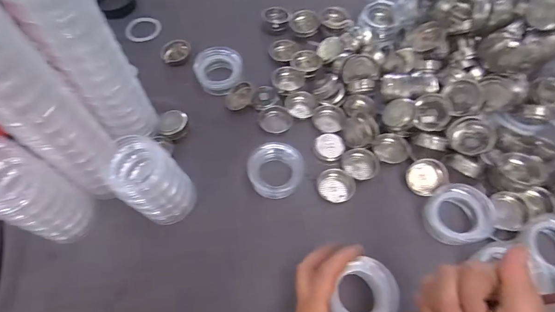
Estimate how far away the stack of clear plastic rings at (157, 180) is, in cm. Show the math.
Endpoints: (114, 154), (193, 209)
Physical size ≈ 11.0 cm
Size in pixels = √((193 − 114)² + (209 − 154)²) = 96 px
Focal length ≈ 320 px
Depth = focal length × physical size / size in pixels = 320 × 11.0 / 96 = 36.7 cm
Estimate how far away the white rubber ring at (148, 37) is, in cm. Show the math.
Endpoints: (124, 31), (162, 27)
Physical size ≈ 6.6 cm
Size in pixels = √((162 − 124)² + (31 − 27)²) = 38 px
Depth = focal length × physical size / size in pixels = 320 × 6.6 / 38 = 55.6 cm
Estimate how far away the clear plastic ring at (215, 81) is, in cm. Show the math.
Endpoints: (193, 69), (242, 69)
Physical size ≈ 7.5 cm
Size in pixels = 242 − 193 = 49 px
Depth = focal length × physical size / size in pixels = 320 × 7.5 / 49 = 49.0 cm
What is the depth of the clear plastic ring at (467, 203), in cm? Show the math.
Endpoints: (422, 214), (496, 214)
Physical size ≈ 8.7 cm
Size in pixels = 496 − 422 = 74 px
Depth = focal length × physical size / size in pixels = 320 × 8.7 / 74 = 37.6 cm
